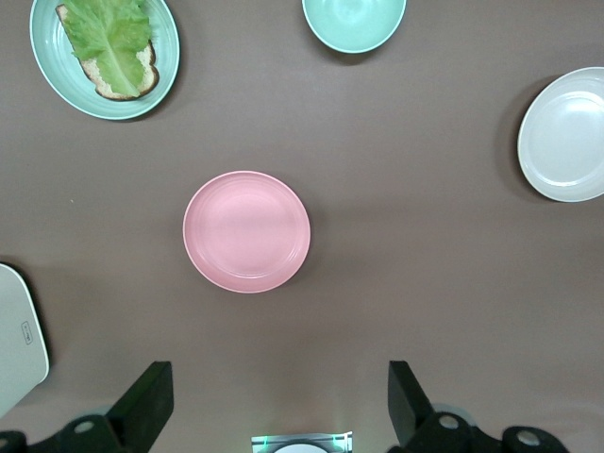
The beige plate at x=565, y=135 — depth?
Options: 55 cm | 90 cm | 146 cm
55 cm
If I'm looking through this camera, how far away is the spot at x=361, y=207?
Options: 90 cm | 59 cm | 138 cm
59 cm
Estimate, in the real 3D scene, the distance from the beige plate at x=565, y=135 to the spot at x=315, y=385.
Options: 59 cm | 127 cm | 273 cm
59 cm
Camera-to-spot at x=105, y=73 range?
Options: 106 cm | 226 cm | 482 cm | 50 cm
50 cm
Looking at this photo, is the spot at x=315, y=385 or the spot at x=15, y=121 farther from where the picture was taken?
Options: the spot at x=315, y=385 | the spot at x=15, y=121
the spot at x=315, y=385
From the camera, how far is the spot at x=168, y=92?
Options: 11 cm | 115 cm | 24 cm | 53 cm
53 cm
Guess how far the spot at x=229, y=355 is from the lens.
Options: 125 cm | 65 cm
65 cm
Checking: how far is the spot at x=128, y=150 from my camera right now?
Options: 56 cm | 34 cm
56 cm
